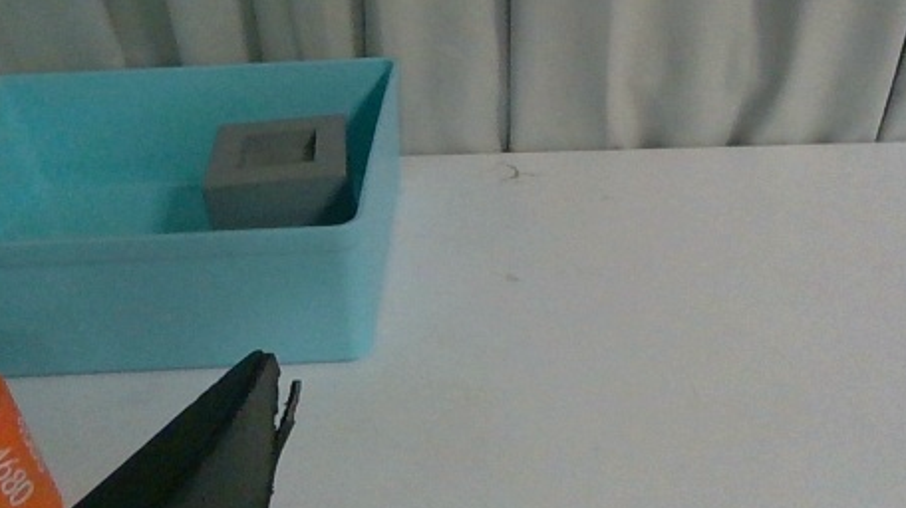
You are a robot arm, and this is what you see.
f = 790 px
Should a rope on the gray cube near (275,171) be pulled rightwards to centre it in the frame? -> yes
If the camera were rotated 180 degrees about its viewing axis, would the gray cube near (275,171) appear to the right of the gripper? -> yes
